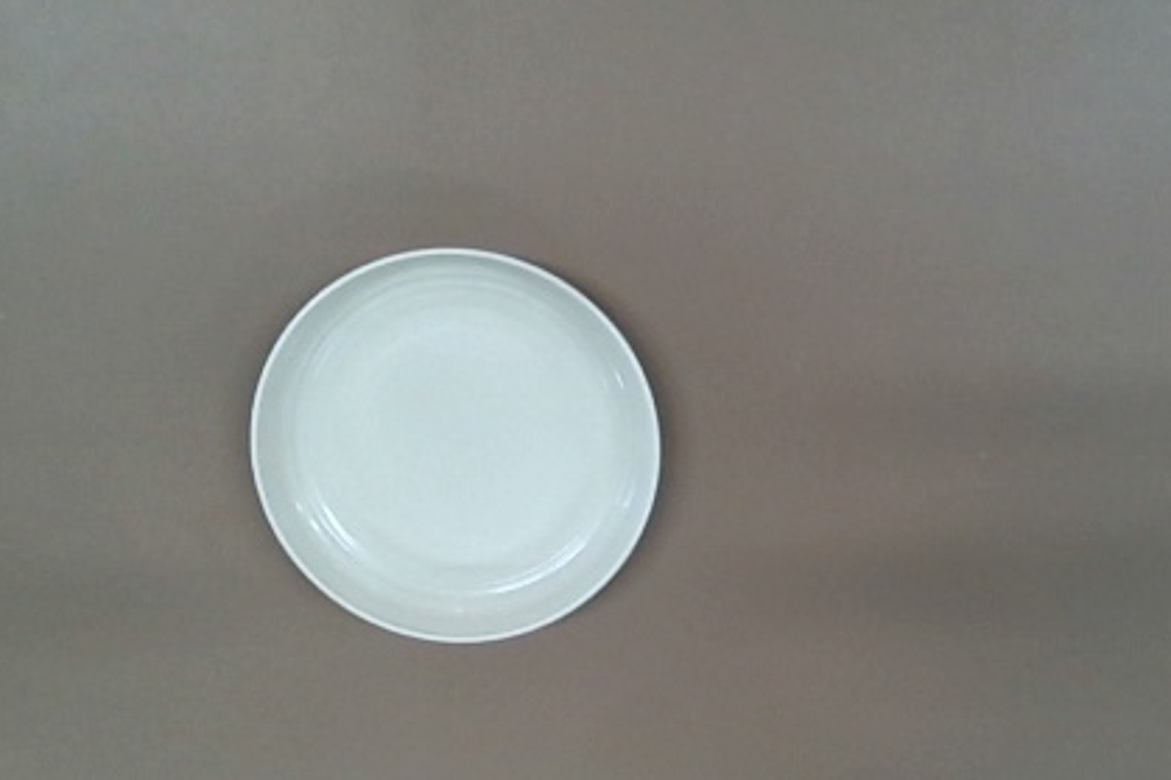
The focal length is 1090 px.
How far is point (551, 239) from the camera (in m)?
0.524
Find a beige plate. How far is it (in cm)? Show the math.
Pixel: (456, 445)
Edges: (250, 445), (660, 445)
Size in pixels = 660 - 250 = 410 px
Actual size ~ 20.1 cm
Distance = focal length * actual size / size in pixels = 1090 * 20.1 / 410 = 53.4 cm
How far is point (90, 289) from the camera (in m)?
0.530
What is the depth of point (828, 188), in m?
0.519
